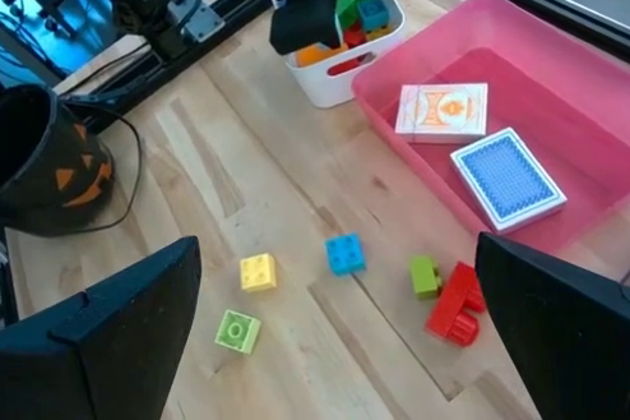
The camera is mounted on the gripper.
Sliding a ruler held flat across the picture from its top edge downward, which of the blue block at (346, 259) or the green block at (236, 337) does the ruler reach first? the blue block
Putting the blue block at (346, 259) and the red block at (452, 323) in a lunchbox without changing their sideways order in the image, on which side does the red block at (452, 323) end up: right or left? right
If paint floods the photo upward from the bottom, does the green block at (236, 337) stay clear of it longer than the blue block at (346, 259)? no
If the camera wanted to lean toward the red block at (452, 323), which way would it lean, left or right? right
